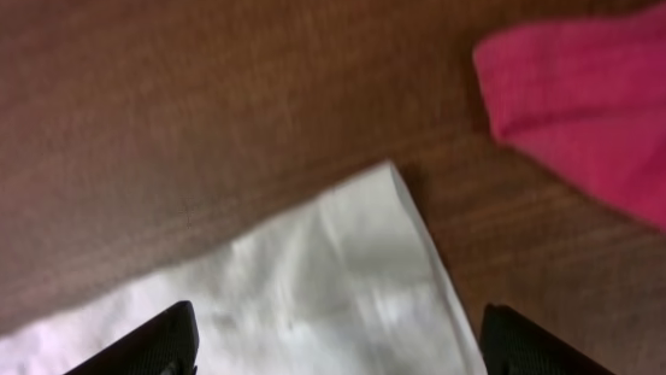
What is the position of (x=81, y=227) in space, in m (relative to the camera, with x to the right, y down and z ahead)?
(-0.098, 0.015, 0.155)

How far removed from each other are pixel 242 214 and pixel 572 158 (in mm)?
105

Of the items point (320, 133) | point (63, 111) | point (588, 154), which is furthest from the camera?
point (63, 111)

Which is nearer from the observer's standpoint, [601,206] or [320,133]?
[601,206]

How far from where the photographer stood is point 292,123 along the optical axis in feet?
0.45

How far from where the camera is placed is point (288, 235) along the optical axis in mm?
133

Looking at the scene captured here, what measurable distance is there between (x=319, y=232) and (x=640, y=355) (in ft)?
0.32

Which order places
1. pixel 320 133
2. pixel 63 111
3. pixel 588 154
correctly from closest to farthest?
pixel 588 154
pixel 320 133
pixel 63 111

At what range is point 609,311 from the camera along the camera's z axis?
0.11 metres

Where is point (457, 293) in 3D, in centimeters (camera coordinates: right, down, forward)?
(3.8, 3.2, 11.8)

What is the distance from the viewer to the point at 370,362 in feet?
0.40

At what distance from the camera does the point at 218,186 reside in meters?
0.14

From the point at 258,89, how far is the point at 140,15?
6.4 cm

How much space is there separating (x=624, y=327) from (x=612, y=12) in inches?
3.65

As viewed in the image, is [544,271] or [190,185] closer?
[544,271]

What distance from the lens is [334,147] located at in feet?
0.43

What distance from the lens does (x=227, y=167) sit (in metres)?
0.14

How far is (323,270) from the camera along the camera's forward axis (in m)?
0.13

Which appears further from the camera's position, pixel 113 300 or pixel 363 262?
pixel 113 300

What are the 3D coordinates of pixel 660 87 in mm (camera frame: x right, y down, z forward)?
(90, -27, 102)

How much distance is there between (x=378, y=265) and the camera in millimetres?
124

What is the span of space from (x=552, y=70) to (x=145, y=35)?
0.15 metres

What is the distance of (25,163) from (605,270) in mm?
215
